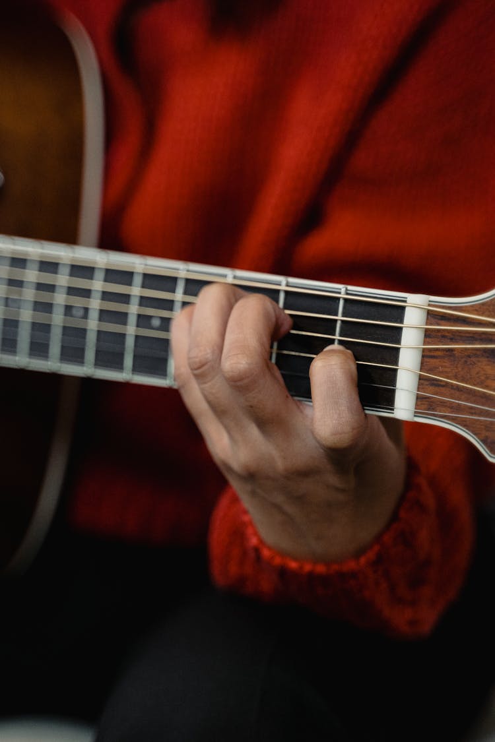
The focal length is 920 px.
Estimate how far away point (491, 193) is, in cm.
40.6
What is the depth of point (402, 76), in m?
0.401
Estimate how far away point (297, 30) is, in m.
0.409
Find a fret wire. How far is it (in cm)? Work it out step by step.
Pixel: (176, 312)
Edges: (168, 378), (185, 266)
Span in the image = sqrt((185 - 168)^2 + (378 - 266)^2) = 113 px
Actual span ≈ 4.6 cm
Distance = focal length * actual span / span in the image = 920 * 4.6 / 113 = 37.5 cm
